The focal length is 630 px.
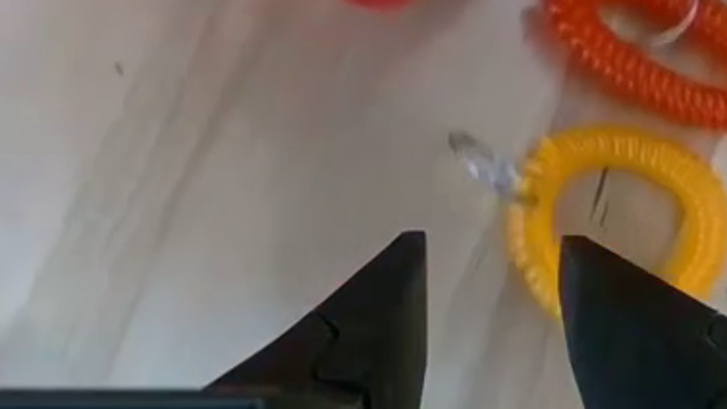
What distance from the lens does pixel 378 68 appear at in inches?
5.71

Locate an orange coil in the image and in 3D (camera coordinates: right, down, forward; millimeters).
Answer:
(666,41), at (71, -38, 138)

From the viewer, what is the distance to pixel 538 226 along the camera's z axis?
0.142 metres

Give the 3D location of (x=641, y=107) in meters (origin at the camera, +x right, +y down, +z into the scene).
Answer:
(0.067, -0.023, 0.142)

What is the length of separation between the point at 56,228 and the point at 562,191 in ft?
0.382

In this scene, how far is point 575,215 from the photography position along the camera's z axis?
0.480ft

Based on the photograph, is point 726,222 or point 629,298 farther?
point 726,222

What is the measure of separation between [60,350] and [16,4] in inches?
3.09

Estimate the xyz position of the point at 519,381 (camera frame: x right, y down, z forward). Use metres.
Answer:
(0.038, 0.042, 0.150)

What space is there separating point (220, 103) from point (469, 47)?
0.059m

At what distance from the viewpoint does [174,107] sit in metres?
0.147

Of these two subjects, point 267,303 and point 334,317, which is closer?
point 334,317

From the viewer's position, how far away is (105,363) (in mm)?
152

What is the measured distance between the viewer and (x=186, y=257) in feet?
0.491

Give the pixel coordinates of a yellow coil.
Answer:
(619, 211)

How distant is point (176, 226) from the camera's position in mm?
149

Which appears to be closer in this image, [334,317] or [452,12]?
[334,317]

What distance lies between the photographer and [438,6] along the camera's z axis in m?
0.143

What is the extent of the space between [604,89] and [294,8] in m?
0.076
